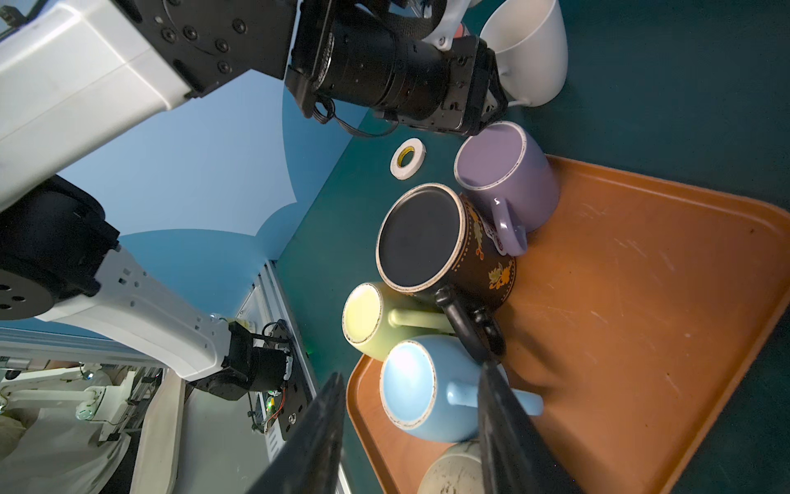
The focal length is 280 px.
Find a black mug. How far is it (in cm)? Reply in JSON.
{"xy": [442, 259], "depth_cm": 22.9}
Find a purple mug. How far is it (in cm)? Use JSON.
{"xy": [506, 177], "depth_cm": 24.9}
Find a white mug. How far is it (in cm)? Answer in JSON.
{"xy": [541, 45], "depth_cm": 28.7}
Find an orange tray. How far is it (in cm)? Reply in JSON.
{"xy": [643, 309], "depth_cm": 22.1}
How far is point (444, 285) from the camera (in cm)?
23.1
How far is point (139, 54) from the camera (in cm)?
13.9
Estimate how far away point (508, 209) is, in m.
0.259
